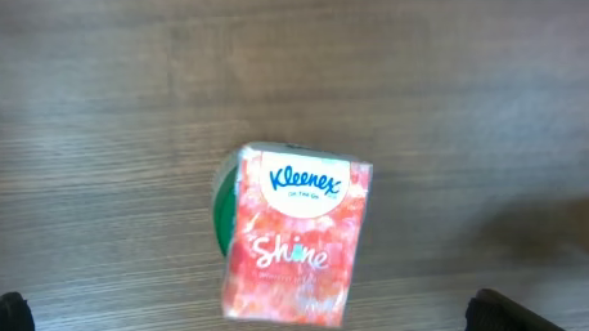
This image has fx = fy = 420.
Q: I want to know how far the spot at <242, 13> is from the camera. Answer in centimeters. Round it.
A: about 26 centimeters
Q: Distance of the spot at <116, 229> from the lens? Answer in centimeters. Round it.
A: about 27 centimeters
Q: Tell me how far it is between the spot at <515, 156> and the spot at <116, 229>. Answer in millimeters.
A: about 285 millimeters
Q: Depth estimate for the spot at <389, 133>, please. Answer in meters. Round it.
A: about 0.30 meters
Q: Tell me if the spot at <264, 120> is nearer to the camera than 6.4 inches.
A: no
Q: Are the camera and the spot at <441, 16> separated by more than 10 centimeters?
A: yes
